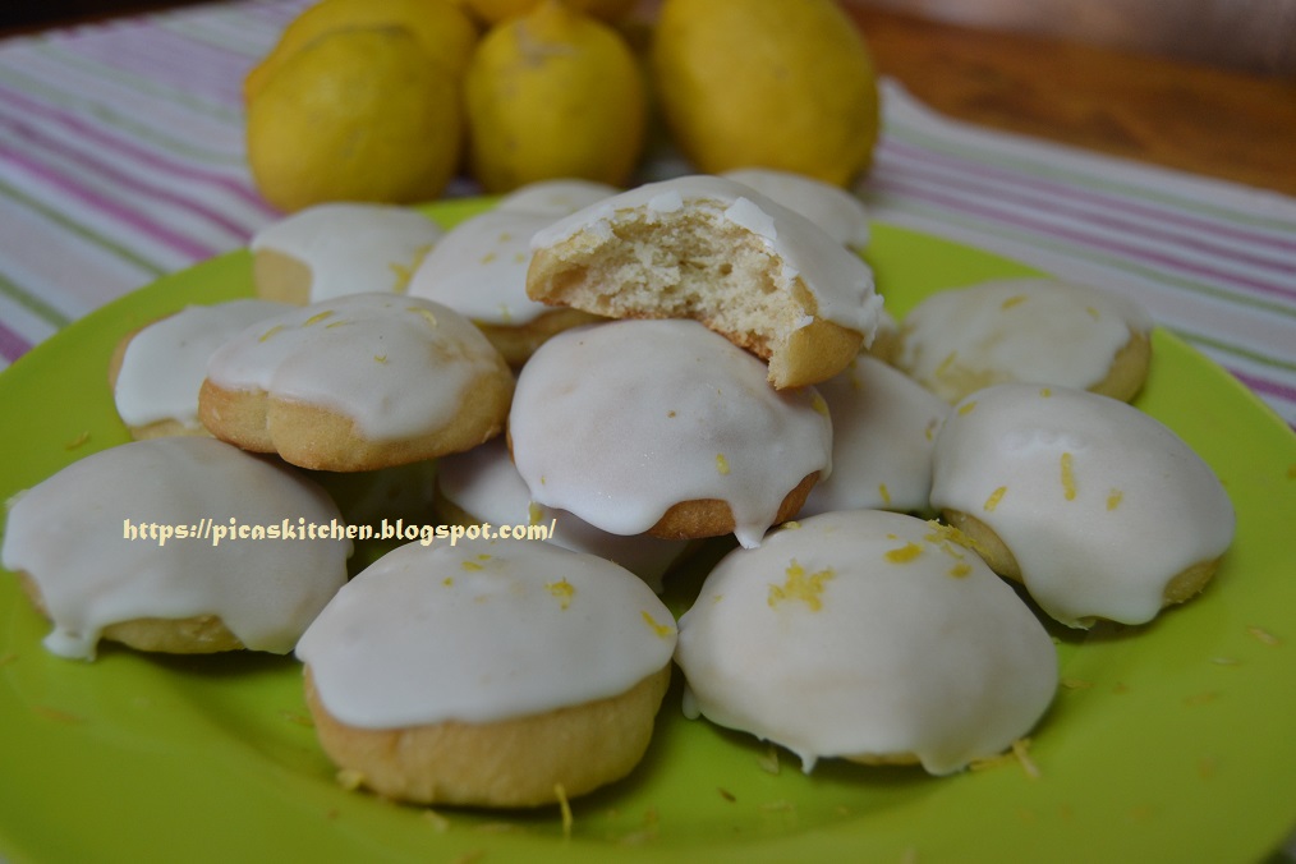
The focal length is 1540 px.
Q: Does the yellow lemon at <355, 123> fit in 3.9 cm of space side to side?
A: no
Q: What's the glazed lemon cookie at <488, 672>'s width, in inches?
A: approx. 2.2 in
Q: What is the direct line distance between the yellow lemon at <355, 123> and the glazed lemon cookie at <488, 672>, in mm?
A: approx. 208 mm
